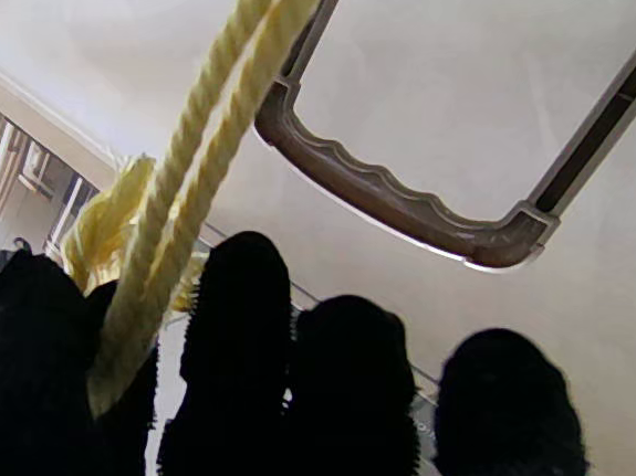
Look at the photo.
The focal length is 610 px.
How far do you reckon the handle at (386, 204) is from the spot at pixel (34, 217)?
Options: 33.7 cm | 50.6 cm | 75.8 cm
50.6 cm
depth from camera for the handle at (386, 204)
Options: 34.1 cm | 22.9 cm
22.9 cm
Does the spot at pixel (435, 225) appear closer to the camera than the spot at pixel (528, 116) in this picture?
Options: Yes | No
Yes
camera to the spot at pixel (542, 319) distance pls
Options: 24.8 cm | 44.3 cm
44.3 cm
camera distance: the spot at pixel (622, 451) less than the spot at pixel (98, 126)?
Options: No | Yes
Yes
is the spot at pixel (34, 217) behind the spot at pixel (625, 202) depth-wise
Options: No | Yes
Yes
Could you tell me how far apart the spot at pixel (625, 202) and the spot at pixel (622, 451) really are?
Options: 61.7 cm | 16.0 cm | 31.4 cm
16.0 cm
